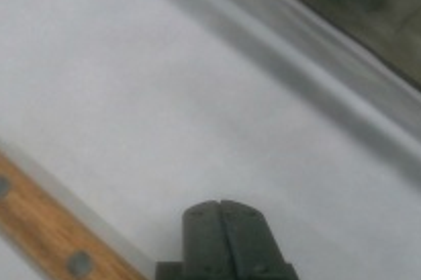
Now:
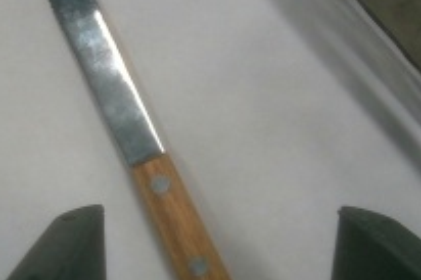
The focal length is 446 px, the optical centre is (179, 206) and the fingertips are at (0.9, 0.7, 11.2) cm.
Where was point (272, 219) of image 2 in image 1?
[156, 203]
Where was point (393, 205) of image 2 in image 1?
[297, 156]
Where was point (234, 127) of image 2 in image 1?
[89, 103]
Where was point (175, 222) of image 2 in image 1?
[31, 223]
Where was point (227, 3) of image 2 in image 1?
out of view
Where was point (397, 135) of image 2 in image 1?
[287, 76]
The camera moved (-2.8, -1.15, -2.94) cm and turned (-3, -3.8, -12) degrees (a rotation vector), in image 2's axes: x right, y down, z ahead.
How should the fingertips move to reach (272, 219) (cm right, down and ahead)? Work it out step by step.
In image 1: (156, 203)
Lens distortion: small
Corrected for the turn = (156, 203) rotated by (3, 3.8, 12) degrees = (189, 178)
Disparity in x = 189 − 272 = -83 px
Pixels from centre = 189 − 179 = 10 px
Depth = (focal length × move right − pixels from centre × move ahead) / disparity = (446 × (-2.8) − 10 × (-2.94)) / (-83) = (-1248.8 − (-29.4)) / (-83) = -1219.4 / (-83) = 14.7 cm
Right of the camera = (x − centre x) × depth / focal length = (272 − 179) × 14.7 / 446 = 3.1 cm
Down from the camera = (y − centre y) × depth / focal length = (219 − 206) × 14.7 / 446 = 0.4 cm
Offset = (right, down, depth) − fingertips = (3.1, 0.4, 14.7) − (0.9, 0.7, 11.2) = (2.2, -0.3, 3.5) cm
Between the fingers? no
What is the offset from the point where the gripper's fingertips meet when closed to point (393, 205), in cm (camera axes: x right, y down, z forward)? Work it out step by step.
In image 1: (297, 156)
Lens distortion: small
Corrected for the turn = (297, 156) rotated by (3, 3.8, 12) degrees = (340, 161)
Disparity in x = 340 − 393 = -53 px
Pixels from centre = 340 − 179 = 161 px
Depth = (focal length × move right − pixels from centre × move ahead) / disparity = (446 × (-2.8) − 161 × (-2.94)) / (-53) = (-1248.8 − (-473.34)) / (-53) = -775.46 / (-53) = 14.6 cm
Right of the camera = (x − centre x) × depth / focal length = (393 − 179) × 14.6 / 446 = 7.0 cm
Down from the camera = (y − centre y) × depth / focal length = (205 − 206) × 14.6 / 446 = 0.0 cm
Offset = (right, down, depth) − fingertips = (7.0, 0.0, 14.6) − (0.9, 0.7, 11.2) = (6.1, -0.7, 3.4) cm
Between the fingers? no
